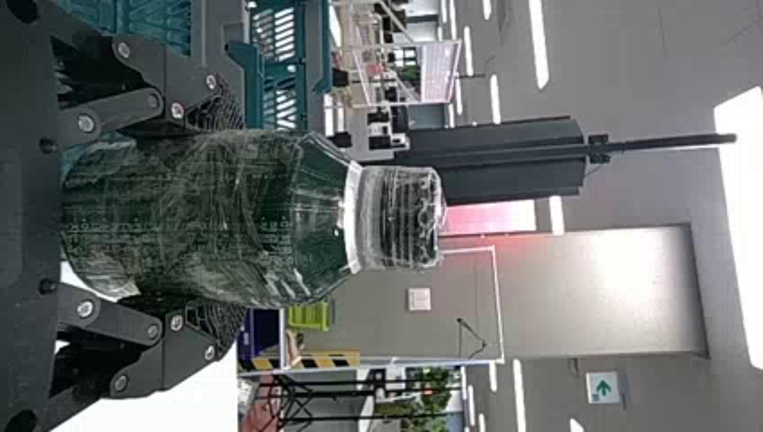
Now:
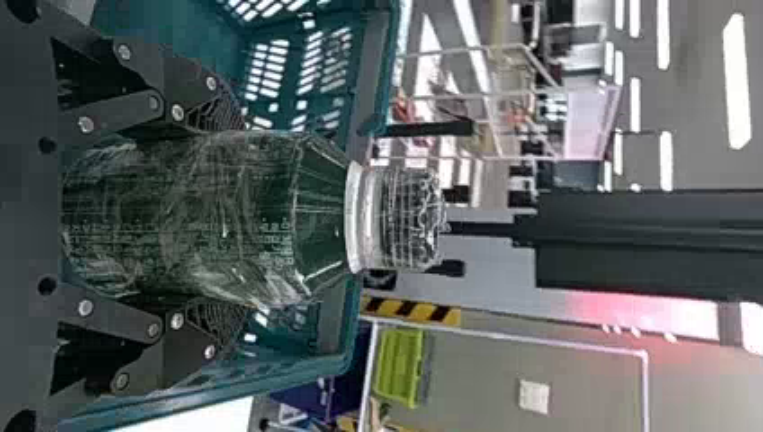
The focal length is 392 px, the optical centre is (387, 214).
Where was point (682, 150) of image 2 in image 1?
[505, 90]
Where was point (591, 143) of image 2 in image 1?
[442, 88]
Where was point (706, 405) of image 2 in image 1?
[531, 275]
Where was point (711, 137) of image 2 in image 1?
[524, 77]
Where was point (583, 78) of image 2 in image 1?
[424, 24]
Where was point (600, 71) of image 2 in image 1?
[437, 18]
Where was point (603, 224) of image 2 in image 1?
[459, 151]
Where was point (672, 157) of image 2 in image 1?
[498, 96]
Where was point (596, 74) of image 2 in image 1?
[434, 21]
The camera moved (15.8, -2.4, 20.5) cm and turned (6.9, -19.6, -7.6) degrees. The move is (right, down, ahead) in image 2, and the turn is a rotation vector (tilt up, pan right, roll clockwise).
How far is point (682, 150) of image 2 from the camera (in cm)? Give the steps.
Match in image 1: (505, 90)
Lens distortion: small
With the camera's turn undone = (505, 90) rotated by (-6.9, 19.6, 7.6) degrees = (684, 151)
Shift in x = 684 - 682 = 2 px, too small to triangulate
Depth by eye ≈ 465.6 cm
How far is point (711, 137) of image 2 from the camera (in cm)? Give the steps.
Match in image 1: (524, 77)
Lens distortion: small
With the camera's turn undone = (524, 77) rotated by (-6.9, 19.6, 7.6) degrees = (712, 137)
Shift in x = 712 - 711 = 1 px, too small to triangulate
Depth by eye ≈ 397.5 cm
